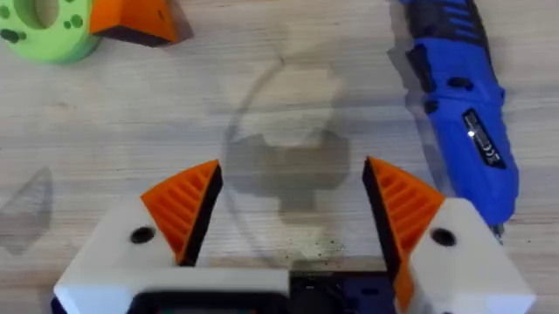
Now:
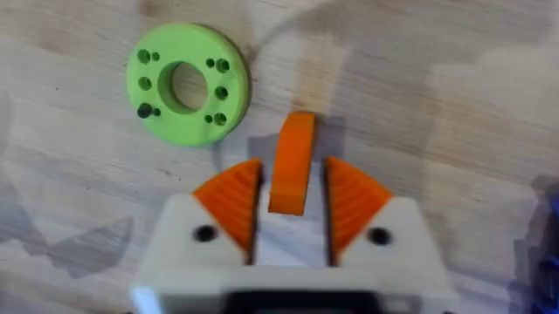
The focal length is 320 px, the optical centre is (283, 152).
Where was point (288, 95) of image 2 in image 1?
out of view
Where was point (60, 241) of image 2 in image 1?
out of view
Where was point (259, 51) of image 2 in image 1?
out of view
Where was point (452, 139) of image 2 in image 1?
out of view
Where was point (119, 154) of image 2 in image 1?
[15, 103]
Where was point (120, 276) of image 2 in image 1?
[56, 234]
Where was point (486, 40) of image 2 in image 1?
out of view
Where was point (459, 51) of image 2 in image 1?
out of view
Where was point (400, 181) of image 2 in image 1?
[264, 32]
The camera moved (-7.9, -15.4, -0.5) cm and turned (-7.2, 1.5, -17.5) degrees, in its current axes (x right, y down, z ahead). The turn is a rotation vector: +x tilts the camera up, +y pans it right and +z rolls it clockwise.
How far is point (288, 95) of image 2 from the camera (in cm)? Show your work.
Same point in image 1: out of view, so can't triangulate
Estimated depth ~ 24.3 cm
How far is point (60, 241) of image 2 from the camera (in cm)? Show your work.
Same point in image 1: out of view, so can't triangulate
Estimated depth ~ 31.5 cm
